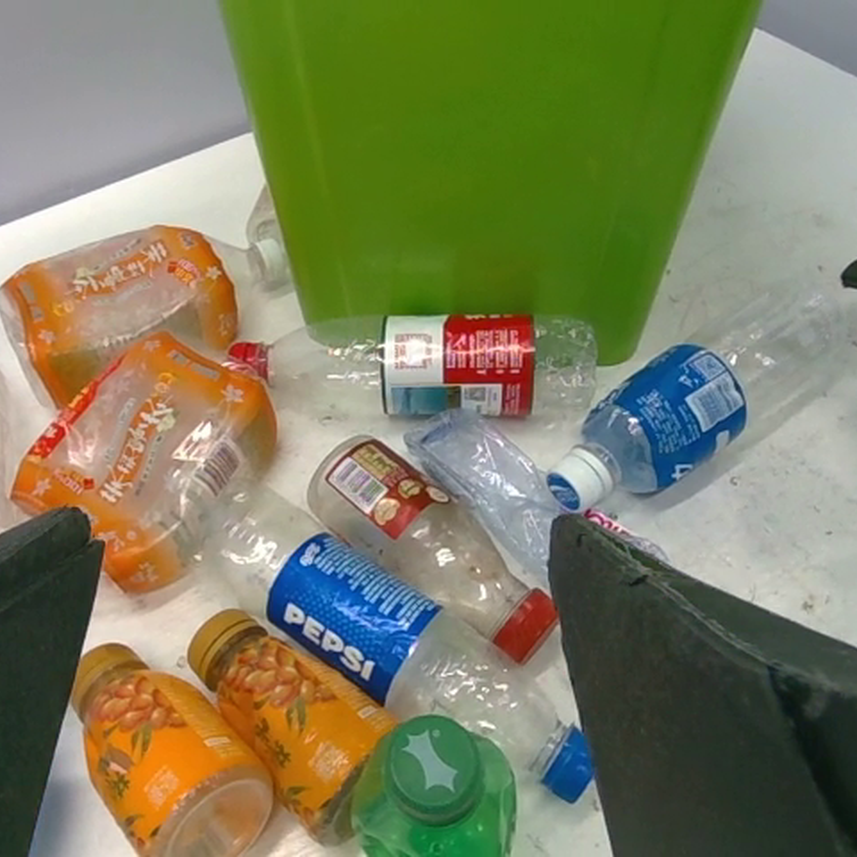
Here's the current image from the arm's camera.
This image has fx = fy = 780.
(1) If the photo is rotated 90 degrees clockwise, which ends up farther left: the red label at pixel (457, 363) or the little green bottle at pixel (431, 786)?
Solution: the little green bottle
(2) If you crop this photo a little at a time from the bottom edge, which of the Pepsi bottle at pixel (359, 616) or the red label at pixel (457, 363) gets cut off first?
Solution: the Pepsi bottle
(3) If a ripple spread out evenly in all directions from the camera, which object would it pass first, the little green bottle at pixel (431, 786) or the Pepsi bottle at pixel (359, 616)?
Solution: the little green bottle
